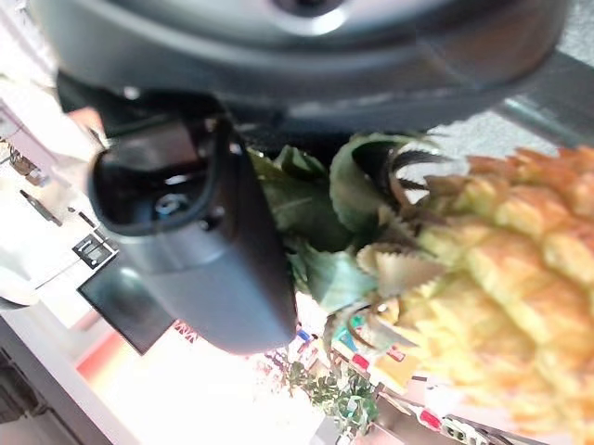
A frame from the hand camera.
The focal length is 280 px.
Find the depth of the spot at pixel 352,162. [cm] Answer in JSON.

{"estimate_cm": 8.1}

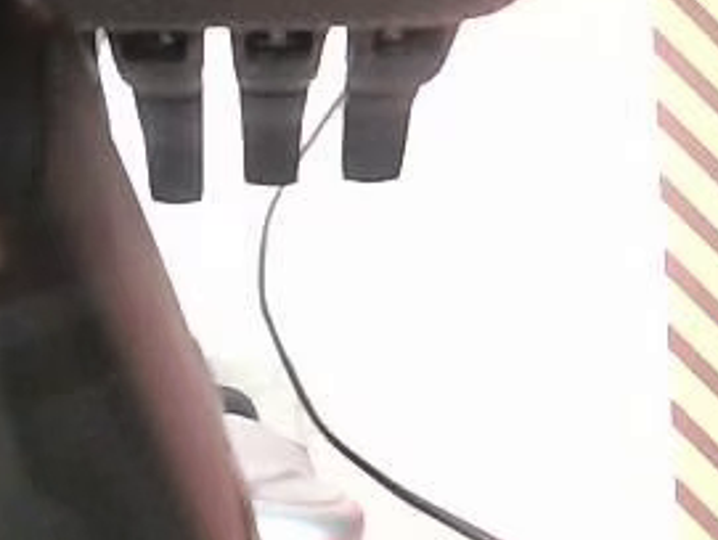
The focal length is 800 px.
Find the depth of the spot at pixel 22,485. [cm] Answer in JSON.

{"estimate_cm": 7.1}

